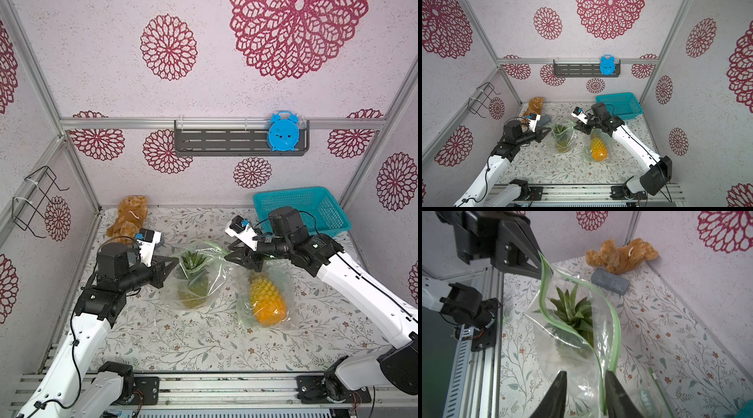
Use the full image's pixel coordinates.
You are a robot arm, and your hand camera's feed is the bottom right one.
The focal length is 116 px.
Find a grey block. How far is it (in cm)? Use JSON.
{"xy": [610, 283], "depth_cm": 49.5}
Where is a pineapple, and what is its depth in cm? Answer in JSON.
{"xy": [574, 313], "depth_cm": 20.1}
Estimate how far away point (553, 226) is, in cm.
55.3
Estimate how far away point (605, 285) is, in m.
0.502
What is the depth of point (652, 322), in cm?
44.4
